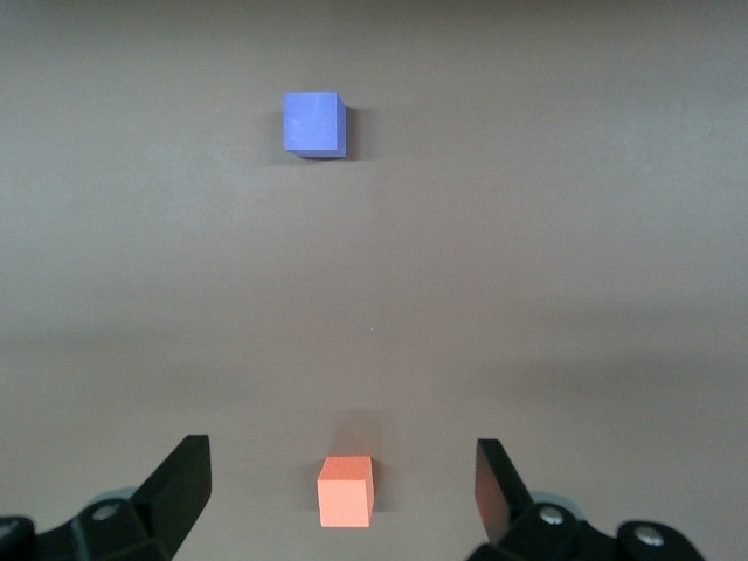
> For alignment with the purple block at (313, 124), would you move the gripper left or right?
left
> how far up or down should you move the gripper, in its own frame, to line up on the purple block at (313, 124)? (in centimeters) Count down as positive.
-19.2
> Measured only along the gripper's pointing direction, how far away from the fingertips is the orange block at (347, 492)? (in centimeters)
36.0
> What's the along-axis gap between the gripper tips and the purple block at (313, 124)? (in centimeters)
35.1
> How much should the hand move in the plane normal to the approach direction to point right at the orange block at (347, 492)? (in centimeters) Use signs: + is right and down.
[-2.2, 24.0]
